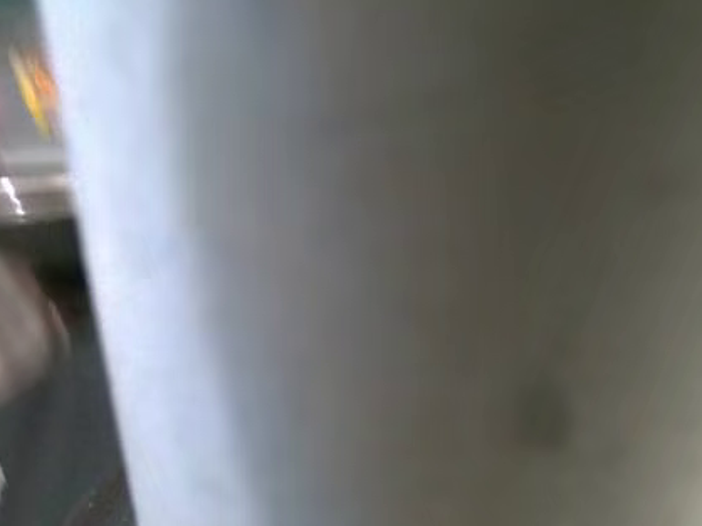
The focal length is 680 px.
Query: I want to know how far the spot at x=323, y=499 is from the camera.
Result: 5.1 centimeters
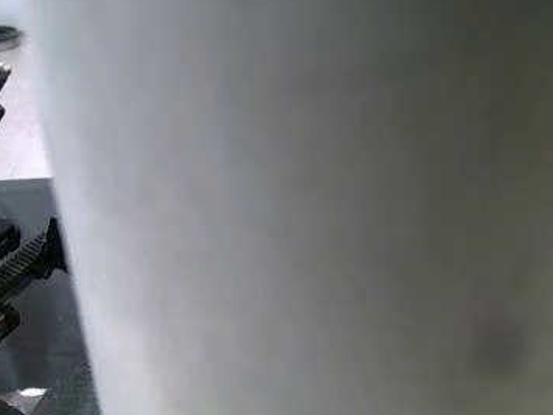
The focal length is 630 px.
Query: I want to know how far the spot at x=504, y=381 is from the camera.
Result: 5.2 centimeters
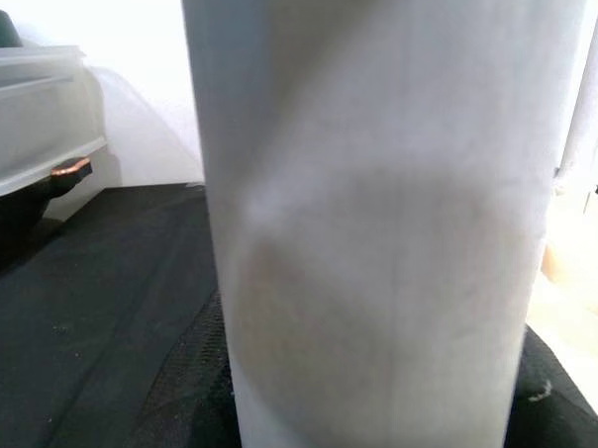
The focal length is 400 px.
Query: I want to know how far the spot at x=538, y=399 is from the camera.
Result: 6.5 centimeters
